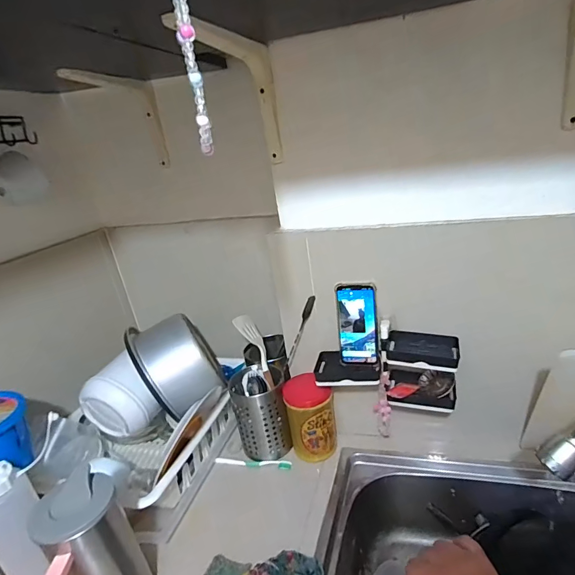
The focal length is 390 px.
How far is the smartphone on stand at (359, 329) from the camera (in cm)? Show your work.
Opposite edges: (355, 283), (360, 364)
Real span ≈ 15.5 cm
Span in the image = √((360 - 355)² + (364 - 283)²) = 81 px
Distance = focal length × real span / span in the image = 390 × 15.5 / 81 = 74.6 cm
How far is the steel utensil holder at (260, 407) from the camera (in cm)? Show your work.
Opposite edges: (253, 365), (266, 460)
Real span ≈ 21.2 cm
Span in the image = √((266 - 253)² + (460 - 365)²) = 96 px
Distance = focal length × real span / span in the image = 390 × 21.2 / 96 = 86.1 cm
